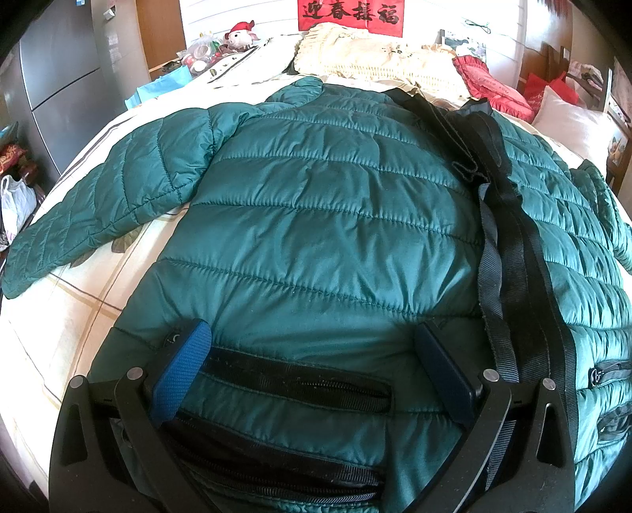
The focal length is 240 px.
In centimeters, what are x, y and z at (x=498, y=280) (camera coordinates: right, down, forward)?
(10.3, 1.2, 10.5)

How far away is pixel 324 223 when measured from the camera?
12.9 cm

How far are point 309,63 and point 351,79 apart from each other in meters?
0.352

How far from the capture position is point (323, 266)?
11.5 centimetres

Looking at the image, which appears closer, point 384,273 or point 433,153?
point 384,273

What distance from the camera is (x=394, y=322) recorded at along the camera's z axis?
0.331 ft

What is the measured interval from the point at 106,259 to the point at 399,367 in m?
0.240

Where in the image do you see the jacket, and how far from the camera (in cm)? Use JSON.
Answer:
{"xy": [316, 205], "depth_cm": 13.6}

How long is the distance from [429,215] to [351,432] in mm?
118

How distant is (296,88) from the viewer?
9.87 inches

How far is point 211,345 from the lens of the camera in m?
0.100

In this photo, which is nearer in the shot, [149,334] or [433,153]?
[149,334]

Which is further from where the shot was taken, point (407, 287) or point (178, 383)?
point (407, 287)

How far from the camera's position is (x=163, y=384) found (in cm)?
6.1

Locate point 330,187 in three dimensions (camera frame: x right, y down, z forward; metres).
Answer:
(0.011, -0.043, 0.143)

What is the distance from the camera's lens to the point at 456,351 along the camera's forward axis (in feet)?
0.252

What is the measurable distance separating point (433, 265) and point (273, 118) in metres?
0.177

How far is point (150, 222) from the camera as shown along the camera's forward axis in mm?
186
